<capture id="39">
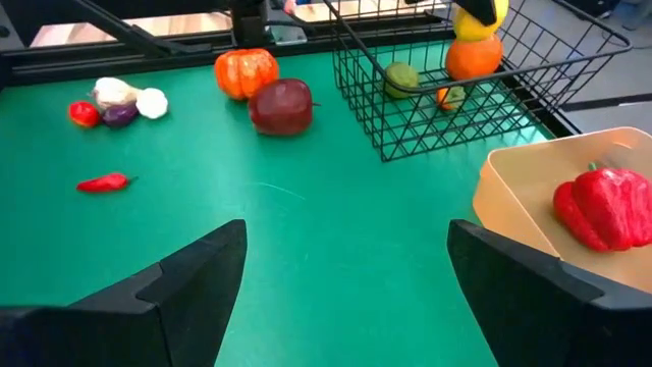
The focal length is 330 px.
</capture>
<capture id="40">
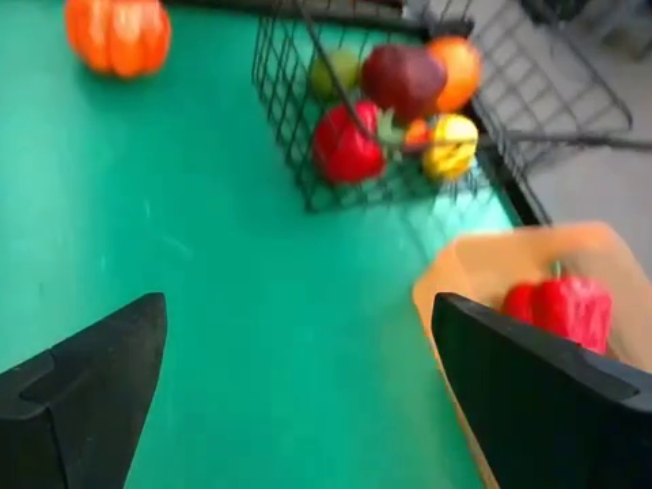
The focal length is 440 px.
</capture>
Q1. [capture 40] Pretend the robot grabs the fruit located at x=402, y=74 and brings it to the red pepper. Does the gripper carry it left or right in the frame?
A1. Right

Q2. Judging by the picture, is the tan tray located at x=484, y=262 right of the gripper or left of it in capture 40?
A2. Right

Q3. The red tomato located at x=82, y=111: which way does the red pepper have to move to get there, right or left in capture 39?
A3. Left

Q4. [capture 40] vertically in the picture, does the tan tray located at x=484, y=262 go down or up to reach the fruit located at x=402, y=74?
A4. Up

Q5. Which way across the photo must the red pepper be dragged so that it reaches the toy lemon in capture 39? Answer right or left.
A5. Left

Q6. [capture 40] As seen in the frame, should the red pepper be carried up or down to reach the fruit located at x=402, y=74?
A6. Up

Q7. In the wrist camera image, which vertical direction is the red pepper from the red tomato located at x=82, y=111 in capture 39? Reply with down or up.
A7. Down

